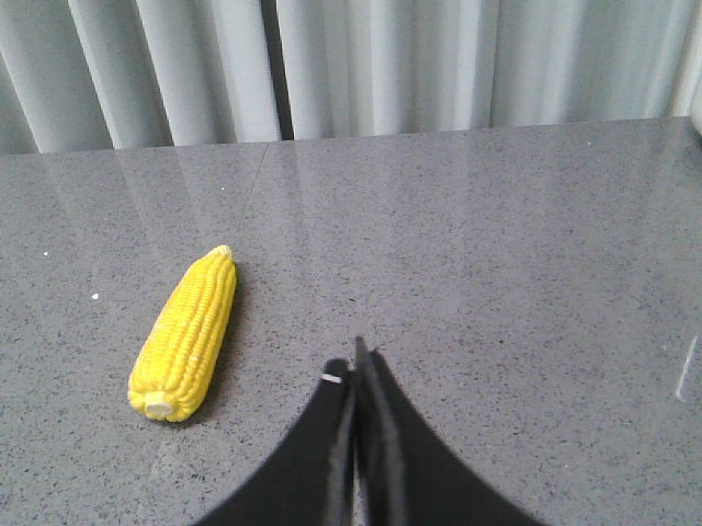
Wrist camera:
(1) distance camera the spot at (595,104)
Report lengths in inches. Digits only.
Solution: 29.9
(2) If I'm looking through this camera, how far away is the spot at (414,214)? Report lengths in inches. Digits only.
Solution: 22.4
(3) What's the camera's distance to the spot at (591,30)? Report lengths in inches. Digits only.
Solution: 27.3
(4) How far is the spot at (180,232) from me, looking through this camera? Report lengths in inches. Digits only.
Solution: 22.4
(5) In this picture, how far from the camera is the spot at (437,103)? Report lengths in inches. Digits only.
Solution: 29.6
